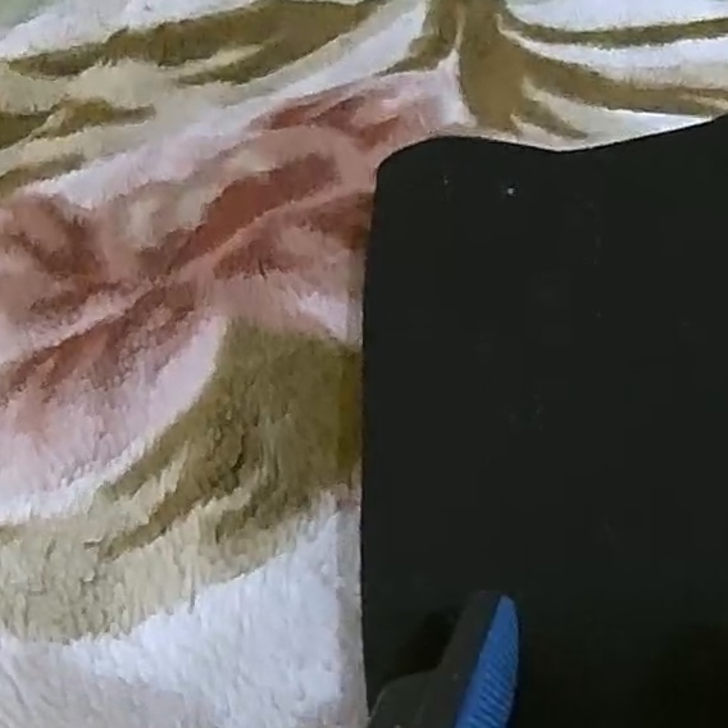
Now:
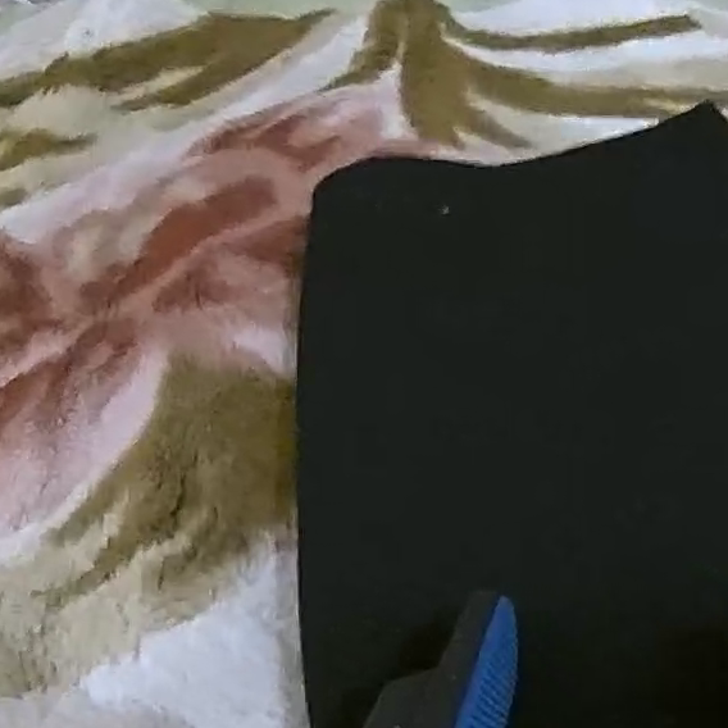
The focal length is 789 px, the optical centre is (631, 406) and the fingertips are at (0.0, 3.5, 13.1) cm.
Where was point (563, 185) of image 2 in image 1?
[623, 175]
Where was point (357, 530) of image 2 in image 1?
[414, 502]
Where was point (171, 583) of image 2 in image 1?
[229, 537]
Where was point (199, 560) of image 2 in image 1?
[259, 516]
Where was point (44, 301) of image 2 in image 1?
[100, 264]
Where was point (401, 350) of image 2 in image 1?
[468, 321]
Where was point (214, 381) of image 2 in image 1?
[277, 344]
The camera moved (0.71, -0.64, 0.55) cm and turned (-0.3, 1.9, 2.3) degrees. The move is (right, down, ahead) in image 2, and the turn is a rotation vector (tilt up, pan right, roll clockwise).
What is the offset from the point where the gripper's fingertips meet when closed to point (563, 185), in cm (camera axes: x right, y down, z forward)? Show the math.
Same point in image 1: (623, 175)
Lens distortion: too large to triangulate
Estimated depth ≈ 21.9 cm
Right of the camera ≈ -1.9 cm
Down from the camera ≈ -6.3 cm
From the fingertips = (right, down, depth) - fingertips = (-1.9, -6.3, 21.9) - (0.0, 3.5, 13.1) = (-1.9, -9.8, 8.8) cm
Between the fingers? no
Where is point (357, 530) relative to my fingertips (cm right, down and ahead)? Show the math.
Same point in image 1: (414, 502)
Lens distortion: too large to triangulate
Estimated depth ≈ 14.0 cm
Right of the camera ≈ -5.1 cm
Down from the camera ≈ 2.3 cm
From the fingertips = (right, down, depth) - fingertips = (-5.1, 2.3, 14.0) - (0.0, 3.5, 13.1) = (-5.1, -1.2, 0.9) cm
Between the fingers? no
